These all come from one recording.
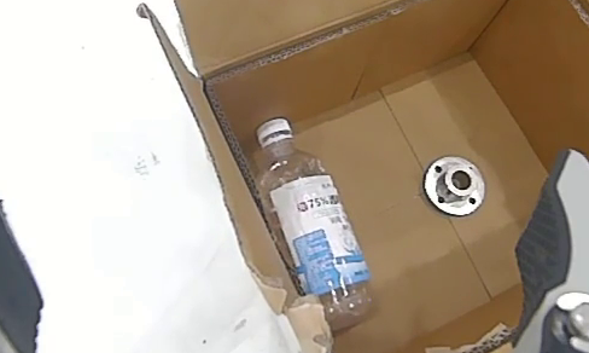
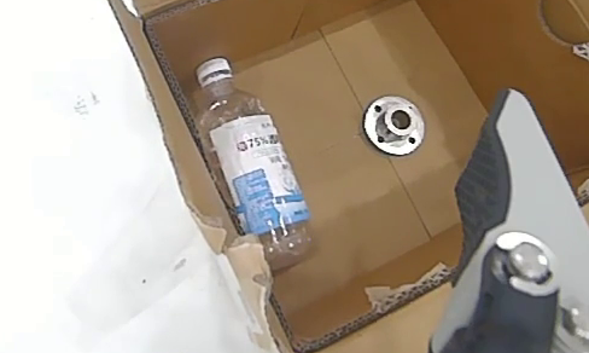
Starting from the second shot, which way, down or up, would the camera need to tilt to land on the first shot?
up
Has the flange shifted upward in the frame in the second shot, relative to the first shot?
yes
